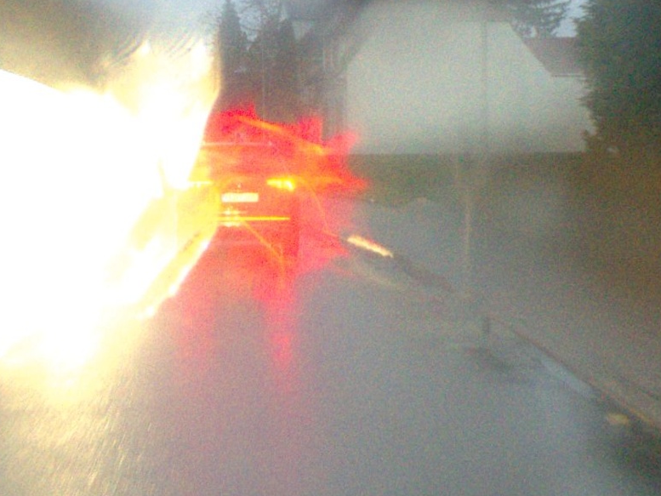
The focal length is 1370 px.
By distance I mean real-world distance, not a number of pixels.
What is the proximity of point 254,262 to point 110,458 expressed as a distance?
39.2ft

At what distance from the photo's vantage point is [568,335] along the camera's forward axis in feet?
37.6

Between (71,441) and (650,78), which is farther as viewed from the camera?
(650,78)

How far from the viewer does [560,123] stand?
6228 cm

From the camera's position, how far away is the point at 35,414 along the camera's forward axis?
27.0 ft

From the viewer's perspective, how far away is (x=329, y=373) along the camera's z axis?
9679mm

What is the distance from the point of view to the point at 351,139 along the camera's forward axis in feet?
203

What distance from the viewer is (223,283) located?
19.2 meters

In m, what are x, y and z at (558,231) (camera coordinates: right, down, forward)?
(3.54, -0.25, 21.37)

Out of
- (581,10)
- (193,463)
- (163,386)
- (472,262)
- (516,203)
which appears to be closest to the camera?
(193,463)

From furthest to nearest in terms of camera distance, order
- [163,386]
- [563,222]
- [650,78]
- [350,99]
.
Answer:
[350,99], [563,222], [650,78], [163,386]

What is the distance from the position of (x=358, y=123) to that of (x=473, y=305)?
47.9 meters

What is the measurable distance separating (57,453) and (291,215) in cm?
1208

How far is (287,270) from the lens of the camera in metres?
19.2

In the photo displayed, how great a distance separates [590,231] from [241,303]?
5.13 metres

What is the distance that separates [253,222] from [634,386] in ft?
34.9

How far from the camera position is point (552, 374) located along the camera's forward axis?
9888mm

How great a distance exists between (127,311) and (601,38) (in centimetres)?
862

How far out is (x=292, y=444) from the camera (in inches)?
296

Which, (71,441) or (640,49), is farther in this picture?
(640,49)

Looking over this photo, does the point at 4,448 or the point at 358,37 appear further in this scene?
the point at 358,37

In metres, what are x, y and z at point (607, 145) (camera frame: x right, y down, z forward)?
(4.07, -1.44, 20.14)

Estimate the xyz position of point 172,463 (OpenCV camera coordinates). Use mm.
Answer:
(-810, 1045, 7113)
